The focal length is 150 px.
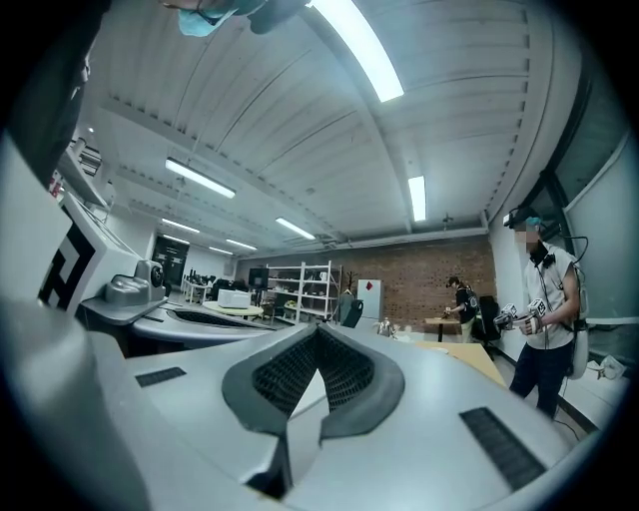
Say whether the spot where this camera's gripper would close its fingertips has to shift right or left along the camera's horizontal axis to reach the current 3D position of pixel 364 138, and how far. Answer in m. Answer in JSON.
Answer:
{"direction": "right", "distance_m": 0.530}

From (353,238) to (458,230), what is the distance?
2.774m

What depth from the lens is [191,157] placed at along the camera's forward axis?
1.486 metres

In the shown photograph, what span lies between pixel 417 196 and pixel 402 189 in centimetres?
48.5

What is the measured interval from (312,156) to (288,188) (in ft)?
2.791

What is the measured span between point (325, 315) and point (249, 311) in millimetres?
2057

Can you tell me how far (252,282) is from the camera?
450.9 cm

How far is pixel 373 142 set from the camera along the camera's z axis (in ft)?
4.474

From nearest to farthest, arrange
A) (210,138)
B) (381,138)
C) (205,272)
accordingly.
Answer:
(381,138) → (210,138) → (205,272)

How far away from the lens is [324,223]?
370.4cm

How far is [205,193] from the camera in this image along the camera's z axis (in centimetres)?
268.8

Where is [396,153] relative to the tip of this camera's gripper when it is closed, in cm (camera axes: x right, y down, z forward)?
(97.6, -128.2, 146.8)

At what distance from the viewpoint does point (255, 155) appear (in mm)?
1807

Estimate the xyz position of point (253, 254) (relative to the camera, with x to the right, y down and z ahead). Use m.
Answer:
(-2.673, 0.100, 5.842)

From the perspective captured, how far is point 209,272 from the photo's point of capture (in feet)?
18.137

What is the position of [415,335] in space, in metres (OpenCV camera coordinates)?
(2.022, 1.767, 2.615)

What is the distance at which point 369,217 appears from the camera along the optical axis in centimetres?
325.6

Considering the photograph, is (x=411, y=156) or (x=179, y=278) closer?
(x=411, y=156)

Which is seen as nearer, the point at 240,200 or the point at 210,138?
the point at 210,138

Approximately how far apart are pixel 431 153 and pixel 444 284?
8.735 ft

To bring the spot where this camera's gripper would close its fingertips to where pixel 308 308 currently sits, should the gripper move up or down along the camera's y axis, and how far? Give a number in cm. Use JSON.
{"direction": "down", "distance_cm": 167.8}

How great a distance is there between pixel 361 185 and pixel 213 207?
348.9cm

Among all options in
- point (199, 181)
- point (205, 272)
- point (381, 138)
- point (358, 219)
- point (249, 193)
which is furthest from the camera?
point (205, 272)

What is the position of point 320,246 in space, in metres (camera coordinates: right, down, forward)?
(0.056, -0.171, 4.655)

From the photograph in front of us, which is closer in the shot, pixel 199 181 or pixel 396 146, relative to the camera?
pixel 396 146

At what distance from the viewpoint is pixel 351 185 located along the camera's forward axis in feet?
7.577

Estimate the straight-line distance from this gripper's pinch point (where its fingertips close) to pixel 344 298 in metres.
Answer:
3.559
